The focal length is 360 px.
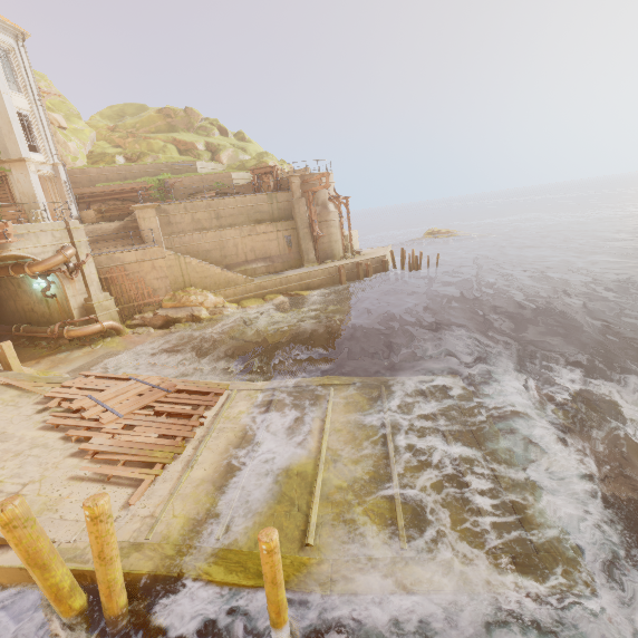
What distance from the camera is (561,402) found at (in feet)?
31.7

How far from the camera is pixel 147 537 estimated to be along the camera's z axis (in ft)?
21.1

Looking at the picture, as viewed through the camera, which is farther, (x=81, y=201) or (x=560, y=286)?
(x=81, y=201)

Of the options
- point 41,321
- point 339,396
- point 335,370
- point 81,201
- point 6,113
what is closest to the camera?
point 339,396

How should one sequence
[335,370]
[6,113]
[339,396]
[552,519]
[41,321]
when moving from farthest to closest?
1. [6,113]
2. [41,321]
3. [335,370]
4. [339,396]
5. [552,519]

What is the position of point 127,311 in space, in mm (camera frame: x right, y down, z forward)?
(-11400, -436, 20947)

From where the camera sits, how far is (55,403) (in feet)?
34.6

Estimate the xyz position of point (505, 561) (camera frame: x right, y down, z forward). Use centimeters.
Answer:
(293, 381, 566)

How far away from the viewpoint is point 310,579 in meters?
5.63

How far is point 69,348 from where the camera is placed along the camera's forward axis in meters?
18.3

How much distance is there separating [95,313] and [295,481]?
54.6 feet

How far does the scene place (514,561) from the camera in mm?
5645

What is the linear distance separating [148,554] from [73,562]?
1.28 m

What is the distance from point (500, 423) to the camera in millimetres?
9399

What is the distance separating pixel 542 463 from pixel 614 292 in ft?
58.9

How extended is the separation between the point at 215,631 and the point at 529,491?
6172 mm

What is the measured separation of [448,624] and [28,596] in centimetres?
719

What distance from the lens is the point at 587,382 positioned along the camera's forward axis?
11.9m

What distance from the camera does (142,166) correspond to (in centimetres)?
3041

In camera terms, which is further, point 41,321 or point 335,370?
point 41,321

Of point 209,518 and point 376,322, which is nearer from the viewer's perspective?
point 209,518

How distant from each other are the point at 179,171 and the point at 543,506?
34.4m

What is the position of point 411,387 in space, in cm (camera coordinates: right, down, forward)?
(290, 217, 1136)
